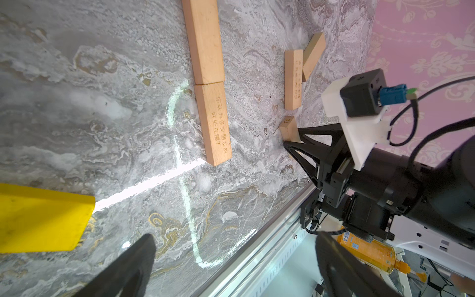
offset to the tan wooden building block seen at column 294, row 56, gripper frame: right 79 mm, up 88 mm, forward 187 mm
the tan wood building block seen at column 210, row 93 left-right relation to gripper: left
range to the tan wood building block seen at column 210, row 93: 149 mm
up-down alignment to the tan wood building block seen at column 210, row 93, tool frame: up 60 mm
